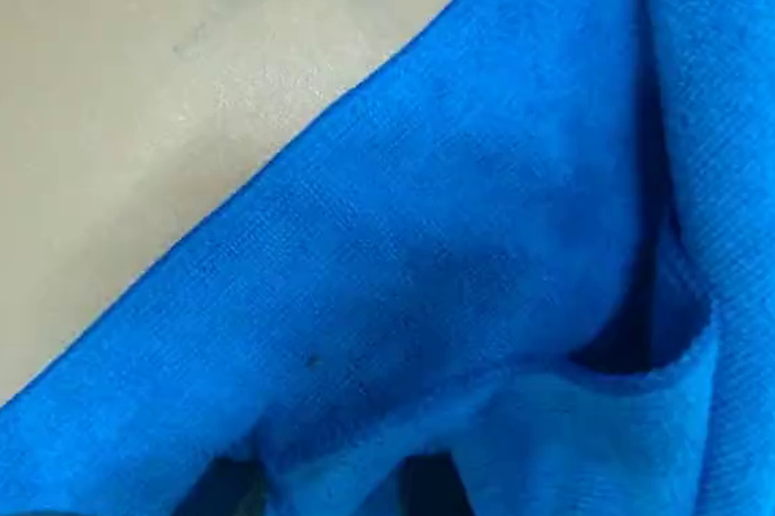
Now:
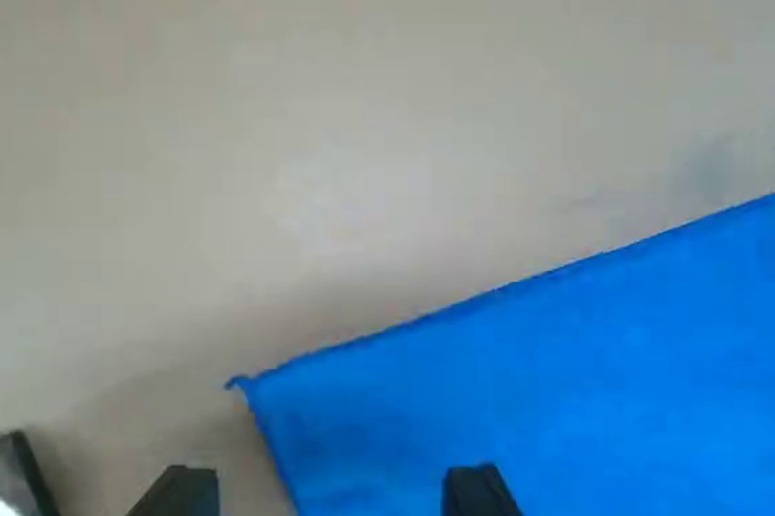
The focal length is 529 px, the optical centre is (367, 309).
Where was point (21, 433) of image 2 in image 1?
out of view
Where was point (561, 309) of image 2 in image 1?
[316, 240]
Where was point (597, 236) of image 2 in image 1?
[329, 42]
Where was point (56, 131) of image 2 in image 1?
out of view
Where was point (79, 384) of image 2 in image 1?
out of view
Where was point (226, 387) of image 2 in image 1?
out of view
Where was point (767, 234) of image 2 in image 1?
out of view
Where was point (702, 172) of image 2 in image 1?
out of view
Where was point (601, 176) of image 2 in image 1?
out of view
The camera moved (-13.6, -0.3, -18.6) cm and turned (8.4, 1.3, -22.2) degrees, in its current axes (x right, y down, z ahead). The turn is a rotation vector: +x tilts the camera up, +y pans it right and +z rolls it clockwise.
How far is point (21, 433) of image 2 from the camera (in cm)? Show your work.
Match in image 1: out of view, so can't triangulate
Estimated depth: about 32.8 cm
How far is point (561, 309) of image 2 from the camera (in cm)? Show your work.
Match in image 1: (316, 240)
Lens distortion: small
Without the rotation = (316, 240) rotated by (-8.4, -1.3, 22.2) degrees = (320, 300)
Shift in x = 320 - 561 = -241 px
Pixels from centre = 320 - 367 = -47 px
Depth = (focal length * move right - pixels from centre * move ahead) / shift = (529 * (-13.6) - (-47) * (-18.6)) / (-241) = (-7194.4 - 874.2) / (-241) = -8068.6 / (-241) = 33.5 cm
